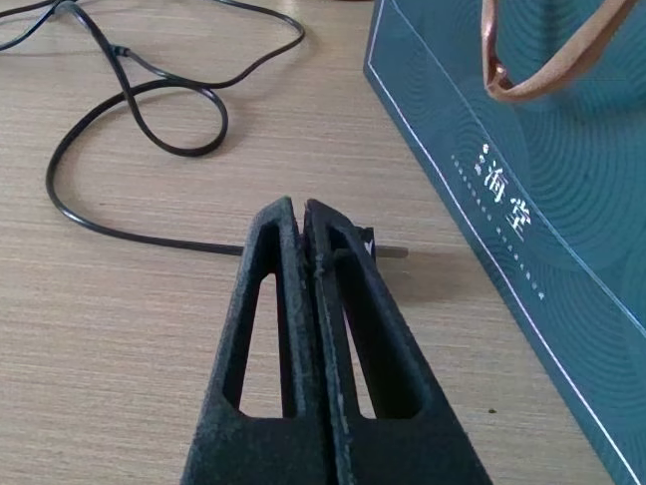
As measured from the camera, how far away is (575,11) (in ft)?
0.727

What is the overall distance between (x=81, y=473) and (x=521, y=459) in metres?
0.153

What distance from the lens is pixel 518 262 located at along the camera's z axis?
0.270 metres

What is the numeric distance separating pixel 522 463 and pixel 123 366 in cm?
14.9

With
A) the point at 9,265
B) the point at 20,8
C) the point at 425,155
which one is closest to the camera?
the point at 9,265

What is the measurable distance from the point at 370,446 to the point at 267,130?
288 mm

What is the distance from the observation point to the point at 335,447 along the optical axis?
0.077m

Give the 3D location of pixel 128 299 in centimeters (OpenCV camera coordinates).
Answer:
(-8.3, 2.4, 26.2)

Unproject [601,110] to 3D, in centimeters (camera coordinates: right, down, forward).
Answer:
(8.7, -4.2, 21.7)

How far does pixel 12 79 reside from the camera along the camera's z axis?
363 millimetres

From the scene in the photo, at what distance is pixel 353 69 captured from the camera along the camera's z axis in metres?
0.401

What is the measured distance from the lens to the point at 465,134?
0.295 meters

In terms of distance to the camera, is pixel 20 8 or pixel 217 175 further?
pixel 20 8

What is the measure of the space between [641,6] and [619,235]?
6.8 centimetres

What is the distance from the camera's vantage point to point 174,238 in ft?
0.945

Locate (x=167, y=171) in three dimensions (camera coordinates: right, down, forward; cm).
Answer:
(-8.0, -3.6, 32.1)

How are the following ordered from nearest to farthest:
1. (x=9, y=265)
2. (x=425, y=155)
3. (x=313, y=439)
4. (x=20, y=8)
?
1. (x=313, y=439)
2. (x=9, y=265)
3. (x=425, y=155)
4. (x=20, y=8)

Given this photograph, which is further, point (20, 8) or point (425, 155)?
point (20, 8)

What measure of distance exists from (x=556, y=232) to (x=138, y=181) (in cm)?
19.1

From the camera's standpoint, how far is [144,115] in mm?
355

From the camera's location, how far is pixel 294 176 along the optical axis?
326 millimetres

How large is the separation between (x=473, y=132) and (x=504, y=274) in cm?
6.2

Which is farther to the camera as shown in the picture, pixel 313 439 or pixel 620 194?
pixel 620 194
